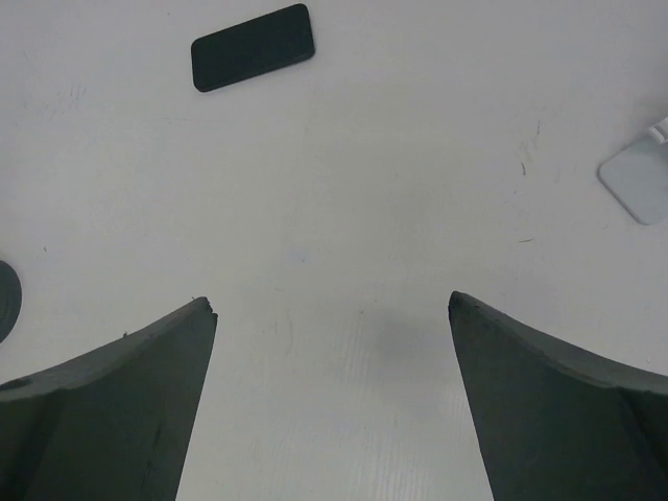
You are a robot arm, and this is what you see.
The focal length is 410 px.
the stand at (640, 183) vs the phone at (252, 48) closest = The stand.
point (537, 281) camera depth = 36 cm.
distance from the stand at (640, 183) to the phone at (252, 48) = 41 cm.
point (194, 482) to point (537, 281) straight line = 37 cm.
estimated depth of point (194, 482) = 38 cm.
